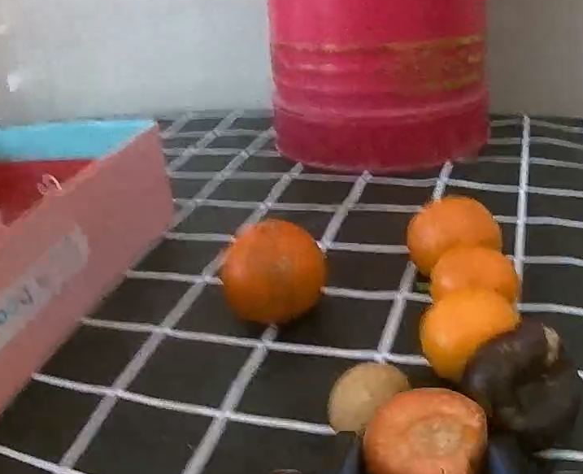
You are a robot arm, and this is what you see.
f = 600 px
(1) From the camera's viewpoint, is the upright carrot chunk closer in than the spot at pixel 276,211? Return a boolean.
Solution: true
